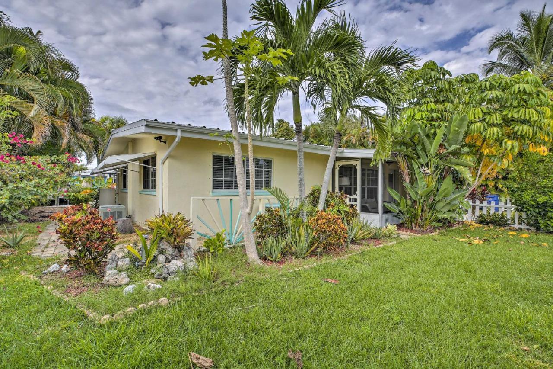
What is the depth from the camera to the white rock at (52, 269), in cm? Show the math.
Opposite edges: (43, 273), (59, 265)
Real span parallel to the image plane: about 31.3 cm
Span in the image = sqrt((59 - 43)^2 + (273 - 265)^2) = 18 px
Focal length: about 260 px
Distance = focal length * real span / span in the image = 260 * 31.3 / 18 = 452.1 cm
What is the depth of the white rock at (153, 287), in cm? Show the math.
Opposite edges: (145, 285), (161, 287)
Real span parallel to the image plane: about 22.5 cm
Span in the image = sqrt((161 - 145)^2 + (287 - 285)^2) = 16 px
Distance = focal length * real span / span in the image = 260 * 22.5 / 16 = 365.6 cm
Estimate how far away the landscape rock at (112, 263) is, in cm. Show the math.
Opposite edges: (115, 252), (110, 270)
Real span parallel to the image plane: about 29.4 cm
Span in the image = sqrt((115 - 110)^2 + (270 - 252)^2) = 19 px
Distance = focal length * real span / span in the image = 260 * 29.4 / 19 = 402.3 cm
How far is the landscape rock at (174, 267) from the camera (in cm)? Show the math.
Opposite edges: (166, 271), (183, 263)
Real span parallel to the image plane: about 32.1 cm
Span in the image = sqrt((183 - 166)^2 + (271 - 263)^2) = 19 px
Distance = focal length * real span / span in the image = 260 * 32.1 / 19 = 439.3 cm
